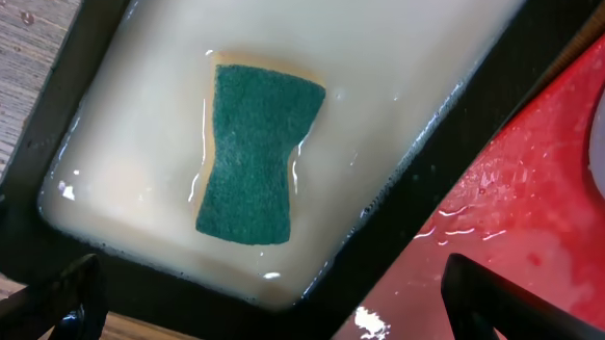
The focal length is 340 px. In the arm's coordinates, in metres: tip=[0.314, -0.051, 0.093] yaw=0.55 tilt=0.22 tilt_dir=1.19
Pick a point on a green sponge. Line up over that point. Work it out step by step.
Green sponge: at (253, 153)
Where the gripper would land: (242, 161)
Offset right in the image ≈ 0.006 m
Offset up in the image ≈ 0.004 m
Image right, in the arm's axes = (cos(yaw), sin(yaw)) = (cos(0.55), sin(0.55)) = (0.853, 0.523)
Image up, in the arm's axes = (-sin(yaw), cos(yaw)) = (-0.523, 0.853)
Move = offset right × image right + offset up × image up = 0.006 × (0.853, 0.523) + 0.004 × (-0.523, 0.853) = (0.003, 0.007) m
Target = tip + move = (0.314, -0.051) + (0.003, 0.007) = (0.317, -0.044) m
Distance to move = √(0.003² + 0.007²) = 0.008 m
Lined up before the move (within 0.02 m)? 0.008 < 0.02, so yes
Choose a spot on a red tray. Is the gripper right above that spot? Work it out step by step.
Red tray: at (544, 205)
Where the gripper would land: (242, 161)
Offset right in the image ≈ 0.216 m
Offset up in the image ≈ -0.047 m
Image right, in the arm's axes = (cos(yaw), sin(yaw)) = (cos(0.55), sin(0.55)) = (0.853, 0.523)
Image up, in the arm's axes = (-sin(yaw), cos(yaw)) = (-0.523, 0.853)
Move = offset right × image right + offset up × image up = 0.216 × (0.853, 0.523) + (-0.047) × (-0.523, 0.853) = (0.209, 0.073) m
Target = tip + move = (0.314, -0.051) + (0.209, 0.073) = (0.523, 0.022) m
Distance to move = √(0.209² + 0.073²) = 0.221 m
Lined up (within 0.02 m)? 0.221 ≥ 0.02, so no
